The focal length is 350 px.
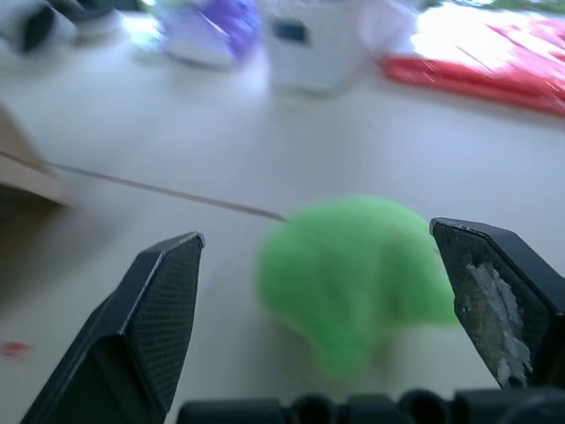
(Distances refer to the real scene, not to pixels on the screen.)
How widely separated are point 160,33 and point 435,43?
0.991 ft

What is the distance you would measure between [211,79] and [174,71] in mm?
53

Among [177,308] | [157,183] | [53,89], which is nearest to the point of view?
[177,308]

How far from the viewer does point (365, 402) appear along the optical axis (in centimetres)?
5.7

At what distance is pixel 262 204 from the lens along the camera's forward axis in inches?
9.25

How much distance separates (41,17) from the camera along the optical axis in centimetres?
45.2

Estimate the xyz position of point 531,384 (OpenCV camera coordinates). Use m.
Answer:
(0.045, 0.030, 0.061)

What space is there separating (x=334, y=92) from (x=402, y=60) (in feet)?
0.236

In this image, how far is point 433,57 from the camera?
329 mm

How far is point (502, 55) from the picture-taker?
1.048 feet

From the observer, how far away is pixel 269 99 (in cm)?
34.0

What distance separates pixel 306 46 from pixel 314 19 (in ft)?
0.073

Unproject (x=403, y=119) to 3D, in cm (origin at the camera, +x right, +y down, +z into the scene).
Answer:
(11.0, -8.2, 30.4)

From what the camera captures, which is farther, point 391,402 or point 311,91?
point 311,91

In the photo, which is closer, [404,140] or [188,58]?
[404,140]

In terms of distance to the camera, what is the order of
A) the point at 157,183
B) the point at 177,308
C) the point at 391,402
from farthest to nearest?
1. the point at 157,183
2. the point at 177,308
3. the point at 391,402

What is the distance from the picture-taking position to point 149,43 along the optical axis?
0.458 meters

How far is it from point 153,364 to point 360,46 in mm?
350

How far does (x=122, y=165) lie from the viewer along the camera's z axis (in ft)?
0.921

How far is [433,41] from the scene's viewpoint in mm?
352

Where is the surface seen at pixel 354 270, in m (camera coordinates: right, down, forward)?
(0.029, 0.022, 0.132)

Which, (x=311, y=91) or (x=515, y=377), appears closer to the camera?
(x=515, y=377)

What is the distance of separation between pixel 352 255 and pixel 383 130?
7.58 inches
